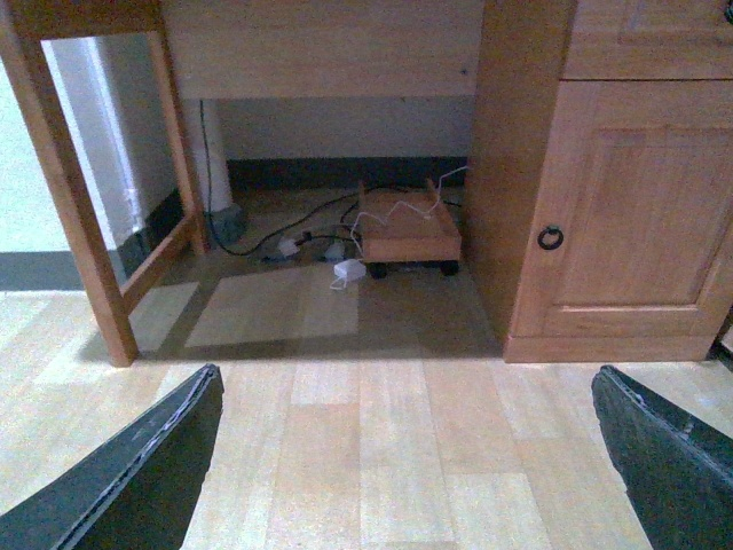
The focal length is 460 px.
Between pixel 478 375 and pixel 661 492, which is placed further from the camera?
pixel 478 375

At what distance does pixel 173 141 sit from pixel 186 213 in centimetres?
20.0

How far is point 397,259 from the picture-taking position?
119.0 cm

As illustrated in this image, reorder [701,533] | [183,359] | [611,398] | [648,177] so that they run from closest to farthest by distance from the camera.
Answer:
[701,533]
[611,398]
[648,177]
[183,359]

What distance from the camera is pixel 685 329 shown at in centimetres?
88.3

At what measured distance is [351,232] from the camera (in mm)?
1319

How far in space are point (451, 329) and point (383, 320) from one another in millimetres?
153

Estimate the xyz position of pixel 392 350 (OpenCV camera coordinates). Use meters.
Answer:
(0.052, 0.144, 0.946)

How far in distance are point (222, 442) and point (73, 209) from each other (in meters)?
0.454

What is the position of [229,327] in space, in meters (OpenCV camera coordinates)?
(-0.306, 0.104, 1.017)

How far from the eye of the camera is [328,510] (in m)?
0.648

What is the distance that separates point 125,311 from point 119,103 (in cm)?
50.6

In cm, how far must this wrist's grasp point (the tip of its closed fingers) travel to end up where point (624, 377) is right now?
4.5

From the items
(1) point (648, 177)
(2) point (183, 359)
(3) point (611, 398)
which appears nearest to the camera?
(3) point (611, 398)

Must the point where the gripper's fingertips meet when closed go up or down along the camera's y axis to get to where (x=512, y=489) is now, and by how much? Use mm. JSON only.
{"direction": "down", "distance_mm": 288}

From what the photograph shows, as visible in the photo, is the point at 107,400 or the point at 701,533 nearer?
the point at 701,533

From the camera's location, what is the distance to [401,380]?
87.2 cm

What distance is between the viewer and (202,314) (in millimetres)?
1061

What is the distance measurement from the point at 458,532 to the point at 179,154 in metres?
1.062

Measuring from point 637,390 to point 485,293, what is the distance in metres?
0.983

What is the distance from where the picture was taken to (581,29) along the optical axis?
24.62 inches

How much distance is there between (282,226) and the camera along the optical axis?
146.3 cm

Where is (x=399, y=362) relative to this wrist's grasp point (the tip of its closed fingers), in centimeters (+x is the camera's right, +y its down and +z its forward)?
(5.6, 14.2, 81.2)

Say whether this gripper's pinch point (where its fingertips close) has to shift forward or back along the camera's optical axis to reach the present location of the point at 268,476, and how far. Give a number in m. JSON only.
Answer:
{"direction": "forward", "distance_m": 0.598}

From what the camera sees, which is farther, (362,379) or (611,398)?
(362,379)

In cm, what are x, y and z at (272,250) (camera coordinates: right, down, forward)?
(-27.6, -8.8, 132.8)

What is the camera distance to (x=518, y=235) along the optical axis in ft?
2.769
